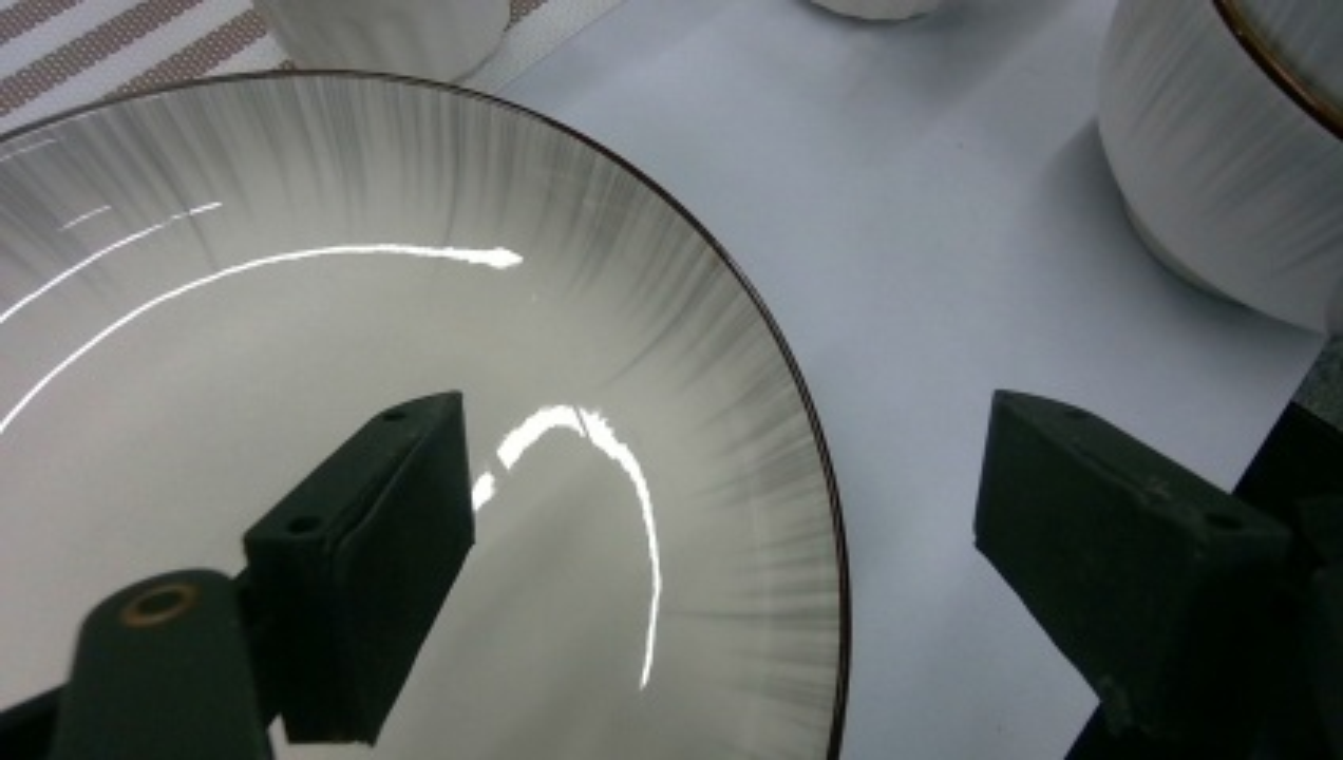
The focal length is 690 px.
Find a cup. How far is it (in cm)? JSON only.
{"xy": [413, 39], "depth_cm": 16.1}
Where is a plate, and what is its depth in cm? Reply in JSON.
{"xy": [308, 245], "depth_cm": 14.2}
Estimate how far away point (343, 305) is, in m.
0.142
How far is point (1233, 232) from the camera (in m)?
0.131
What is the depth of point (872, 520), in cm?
14.2
